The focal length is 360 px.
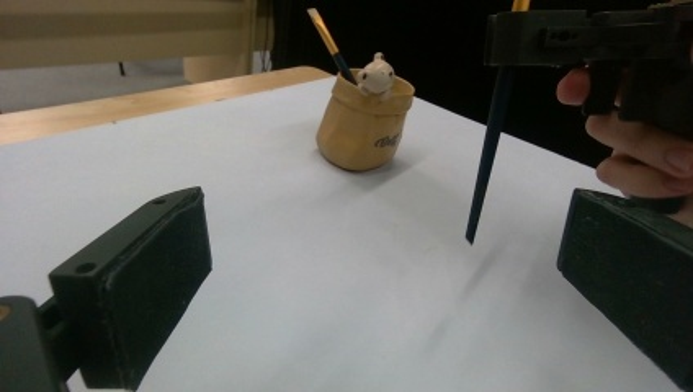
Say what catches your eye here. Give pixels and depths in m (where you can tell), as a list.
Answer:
- pot (365, 129): 0.314 m
- paintbrush (487, 154)

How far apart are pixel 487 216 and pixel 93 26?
153.7 centimetres

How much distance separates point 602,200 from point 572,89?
138 millimetres

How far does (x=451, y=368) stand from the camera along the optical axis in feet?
0.628

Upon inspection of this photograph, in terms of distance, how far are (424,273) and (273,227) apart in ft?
0.364

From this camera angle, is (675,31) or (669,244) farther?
(675,31)

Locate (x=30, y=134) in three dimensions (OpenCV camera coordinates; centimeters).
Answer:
(-28.6, -5.5, 31.8)

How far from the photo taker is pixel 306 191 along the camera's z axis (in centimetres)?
29.9

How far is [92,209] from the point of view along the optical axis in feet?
0.768

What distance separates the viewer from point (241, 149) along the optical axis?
13.14 inches

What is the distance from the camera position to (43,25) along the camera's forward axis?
115.7 centimetres

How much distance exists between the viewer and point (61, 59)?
1.238 m

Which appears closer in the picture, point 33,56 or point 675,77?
point 675,77

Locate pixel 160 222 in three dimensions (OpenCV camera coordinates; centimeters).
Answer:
(-3.8, 0.6, 7.3)

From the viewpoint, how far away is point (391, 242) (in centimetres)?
26.7

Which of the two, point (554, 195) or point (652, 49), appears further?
point (554, 195)

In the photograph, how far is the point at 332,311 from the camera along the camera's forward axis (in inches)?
8.14

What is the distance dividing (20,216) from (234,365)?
6.69 inches
